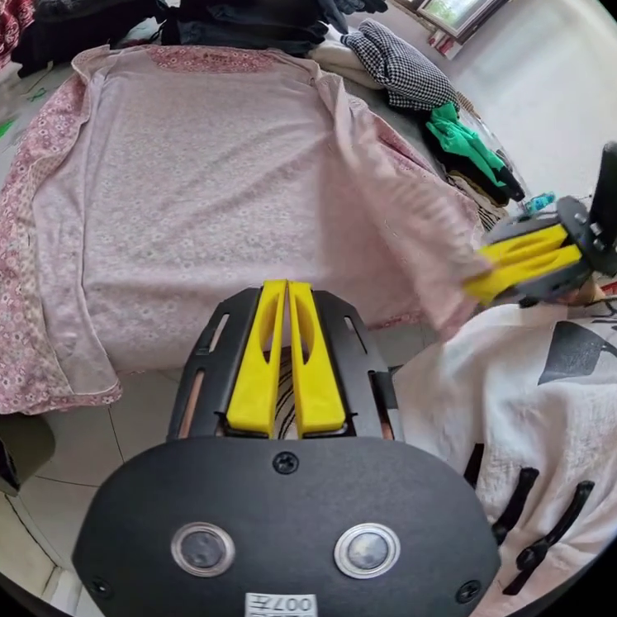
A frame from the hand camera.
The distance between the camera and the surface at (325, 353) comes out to 8.5 centimeters.
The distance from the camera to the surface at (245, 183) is 25.7 centimeters.
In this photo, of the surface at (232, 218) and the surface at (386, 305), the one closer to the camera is the surface at (232, 218).
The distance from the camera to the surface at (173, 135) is 22.7 centimeters.
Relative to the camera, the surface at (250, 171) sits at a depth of 26.3 centimeters.
